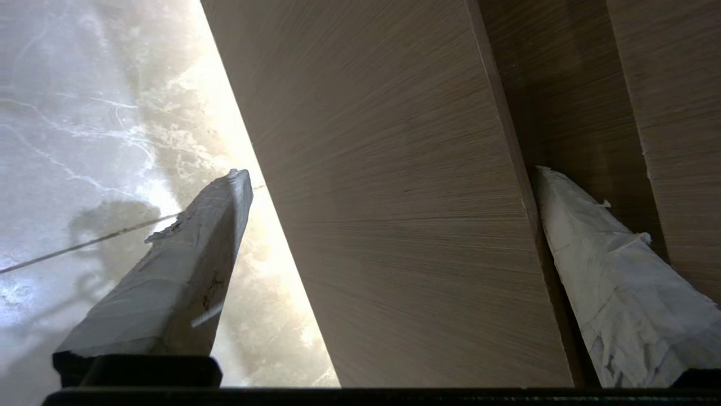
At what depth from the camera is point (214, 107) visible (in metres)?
0.489

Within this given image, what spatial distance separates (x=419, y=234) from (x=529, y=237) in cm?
5.1

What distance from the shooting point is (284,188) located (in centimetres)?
26.5

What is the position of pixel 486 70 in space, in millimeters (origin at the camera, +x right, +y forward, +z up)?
(33, 97, 35)

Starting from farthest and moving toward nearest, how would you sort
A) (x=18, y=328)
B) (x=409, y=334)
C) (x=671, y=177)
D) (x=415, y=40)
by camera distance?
1. (x=18, y=328)
2. (x=409, y=334)
3. (x=415, y=40)
4. (x=671, y=177)

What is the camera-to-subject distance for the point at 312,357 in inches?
20.85

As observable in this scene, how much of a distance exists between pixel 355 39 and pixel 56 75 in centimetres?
44.8

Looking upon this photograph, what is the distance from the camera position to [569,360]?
11.2cm

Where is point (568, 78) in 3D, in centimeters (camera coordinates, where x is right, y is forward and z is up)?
(5.0, 8.9, 3.1)

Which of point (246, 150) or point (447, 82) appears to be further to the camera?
point (246, 150)

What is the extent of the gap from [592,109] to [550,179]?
2.0 cm

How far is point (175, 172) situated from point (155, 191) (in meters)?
0.033

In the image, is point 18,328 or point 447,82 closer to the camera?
point 447,82

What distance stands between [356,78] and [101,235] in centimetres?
41.7

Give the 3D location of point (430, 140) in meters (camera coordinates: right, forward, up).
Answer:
(0.023, 0.124, 0.021)

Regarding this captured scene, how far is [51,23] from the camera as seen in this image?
1.353ft

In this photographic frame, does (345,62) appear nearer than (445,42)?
No

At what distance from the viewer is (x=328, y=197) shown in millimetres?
208

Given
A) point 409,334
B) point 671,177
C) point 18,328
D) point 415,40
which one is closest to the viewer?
point 671,177

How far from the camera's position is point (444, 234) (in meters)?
0.135

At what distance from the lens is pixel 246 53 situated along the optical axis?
23.9 cm

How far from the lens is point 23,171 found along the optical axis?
39.2 cm

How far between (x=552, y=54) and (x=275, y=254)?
0.469 metres
